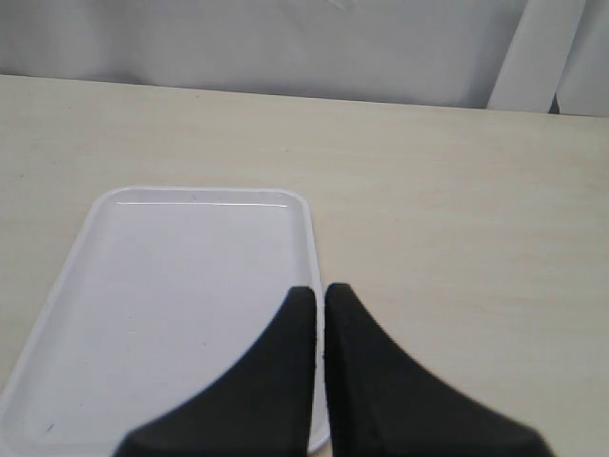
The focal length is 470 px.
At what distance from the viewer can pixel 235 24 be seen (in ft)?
2.13

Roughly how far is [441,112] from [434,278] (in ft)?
1.17

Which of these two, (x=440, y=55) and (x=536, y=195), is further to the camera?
(x=440, y=55)

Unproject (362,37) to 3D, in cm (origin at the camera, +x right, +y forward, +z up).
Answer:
(8.2, 65.9, 24.0)

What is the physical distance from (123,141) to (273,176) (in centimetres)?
18.7

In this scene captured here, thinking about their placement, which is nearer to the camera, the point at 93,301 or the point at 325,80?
the point at 93,301

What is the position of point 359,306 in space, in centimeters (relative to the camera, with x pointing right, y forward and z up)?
(1.2, 10.2, -2.1)

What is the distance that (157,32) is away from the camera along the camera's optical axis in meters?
0.65

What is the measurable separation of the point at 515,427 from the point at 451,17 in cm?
66.8

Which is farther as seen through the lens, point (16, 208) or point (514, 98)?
point (514, 98)

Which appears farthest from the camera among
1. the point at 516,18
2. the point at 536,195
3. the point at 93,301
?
the point at 516,18

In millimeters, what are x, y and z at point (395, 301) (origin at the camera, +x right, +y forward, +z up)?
(75, 383, -75)

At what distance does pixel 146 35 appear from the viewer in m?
0.66

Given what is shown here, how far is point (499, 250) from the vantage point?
445mm

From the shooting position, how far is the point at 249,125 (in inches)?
24.09

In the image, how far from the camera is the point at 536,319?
14.98 inches

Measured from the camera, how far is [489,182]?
1.784 ft

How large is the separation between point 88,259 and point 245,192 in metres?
0.15

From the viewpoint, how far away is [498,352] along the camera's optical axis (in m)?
0.35

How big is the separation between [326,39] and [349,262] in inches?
14.91

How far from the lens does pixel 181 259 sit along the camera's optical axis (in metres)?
0.41

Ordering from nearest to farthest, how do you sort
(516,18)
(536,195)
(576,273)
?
(576,273) < (536,195) < (516,18)

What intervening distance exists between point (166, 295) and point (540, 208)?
1.297ft
